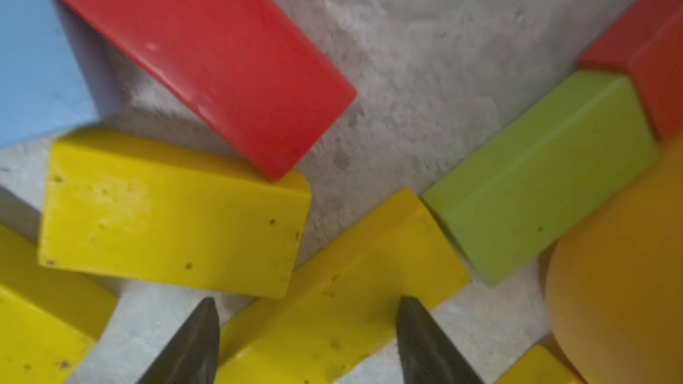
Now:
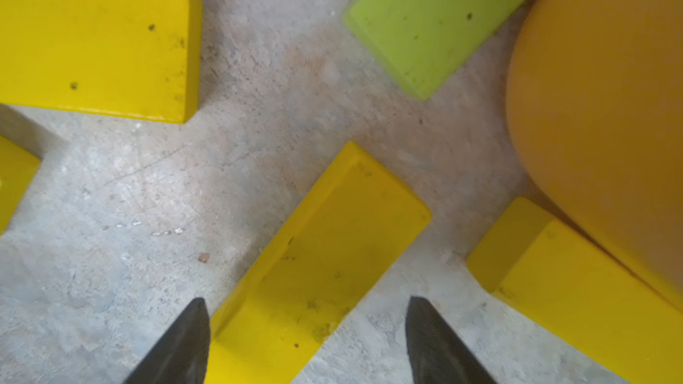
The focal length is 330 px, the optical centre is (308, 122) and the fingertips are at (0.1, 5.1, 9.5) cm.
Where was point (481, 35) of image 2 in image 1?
[546, 243]
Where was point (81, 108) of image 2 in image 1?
[191, 284]
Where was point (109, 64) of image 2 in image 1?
[226, 249]
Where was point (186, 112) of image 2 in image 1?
[287, 290]
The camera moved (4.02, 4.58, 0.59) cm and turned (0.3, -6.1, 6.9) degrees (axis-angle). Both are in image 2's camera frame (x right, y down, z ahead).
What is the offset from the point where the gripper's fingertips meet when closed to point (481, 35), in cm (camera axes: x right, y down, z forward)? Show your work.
Match in image 1: (546, 243)
Lens distortion: small, but non-square pixels can throw off triangulation
Estimated depth ≈ 8.4 cm
Right of the camera = (x − centre x) × depth ÷ focal length = (481 − 308) × 8.4 ÷ 330 = 4.4 cm
Down from the camera = (y − centre y) × depth ÷ focal length = (35 − 122) × 8.4 ÷ 330 = -2.2 cm
From the fingertips = (right, down, depth) − fingertips = (4.4, -2.2, 8.4) − (0.1, 5.1, 9.5) = (4.3, -7.3, -1.1) cm
Between the fingers? no
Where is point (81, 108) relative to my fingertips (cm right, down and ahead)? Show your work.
Match in image 1: (191, 284)
Lens distortion: small
With the camera's turn undone = (191, 284) rotated by (-0.3, 6.1, -6.9) degrees = (249, 292)
Shift in y = 292 − 108 = 184 px
Pixels from centre = 292 − 122 = 170 px
Depth = (focal length × move down − pixels from centre × move ahead) ÷ shift = (330 × 4.58 − 170 × 0.59) ÷ 184 = (1511.4 − 100.3) ÷ 184 = 1411.1 ÷ 184 = 7.7 cm
Right of the camera = (x − centre x) × depth ÷ focal length = (81 − 308) × 7.7 ÷ 330 = -5.3 cm
Down from the camera = (y − centre y) × depth ÷ focal length = (108 − 122) × 7.7 ÷ 330 = -0.3 cm
From the fingertips = (right, down, depth) − fingertips = (-5.3, -0.3, 7.7) − (0.1, 5.1, 9.5) = (-5.4, -5.4, -1.8) cm
Between the fingers? no
